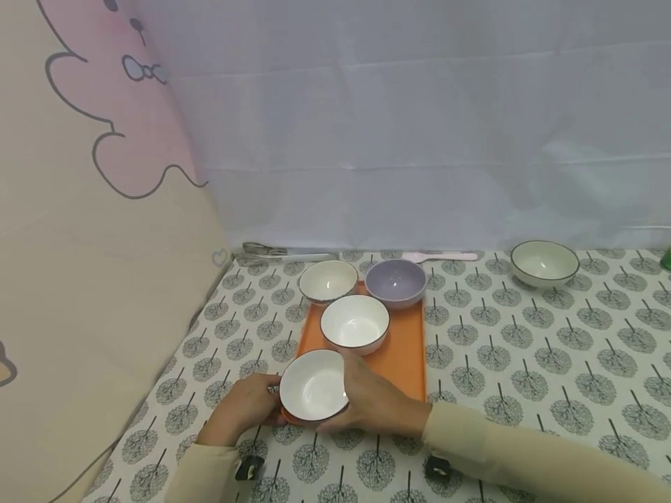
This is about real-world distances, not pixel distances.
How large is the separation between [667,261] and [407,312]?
0.487 m

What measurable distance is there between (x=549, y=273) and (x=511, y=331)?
0.499 feet

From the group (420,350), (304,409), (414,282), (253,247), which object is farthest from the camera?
(253,247)

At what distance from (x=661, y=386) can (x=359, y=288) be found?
47.4 centimetres

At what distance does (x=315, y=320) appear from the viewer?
0.611 metres

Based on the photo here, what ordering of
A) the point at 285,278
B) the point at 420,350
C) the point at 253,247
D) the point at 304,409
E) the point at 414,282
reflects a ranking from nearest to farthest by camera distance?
the point at 304,409, the point at 420,350, the point at 414,282, the point at 285,278, the point at 253,247

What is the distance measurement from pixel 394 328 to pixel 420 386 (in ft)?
0.389

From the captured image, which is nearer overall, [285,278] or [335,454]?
[335,454]

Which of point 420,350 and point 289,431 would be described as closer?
point 289,431

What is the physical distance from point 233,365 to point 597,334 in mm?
608

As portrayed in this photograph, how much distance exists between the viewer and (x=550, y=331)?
1.720ft

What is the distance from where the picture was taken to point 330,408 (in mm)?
452

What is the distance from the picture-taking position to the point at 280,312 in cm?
67.0

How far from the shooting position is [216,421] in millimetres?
406

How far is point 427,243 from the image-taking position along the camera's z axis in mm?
720

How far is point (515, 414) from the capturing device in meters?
0.445

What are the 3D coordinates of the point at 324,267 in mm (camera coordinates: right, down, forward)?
(-20, 35, 657)

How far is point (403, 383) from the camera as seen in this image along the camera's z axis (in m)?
0.500

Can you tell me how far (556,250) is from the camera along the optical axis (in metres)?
0.587

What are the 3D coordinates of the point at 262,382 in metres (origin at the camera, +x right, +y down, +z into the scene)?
(-0.101, 0.203, 0.472)

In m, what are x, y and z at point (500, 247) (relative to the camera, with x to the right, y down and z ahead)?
(0.350, -0.008, 0.684)

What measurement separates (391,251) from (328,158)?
26.5cm
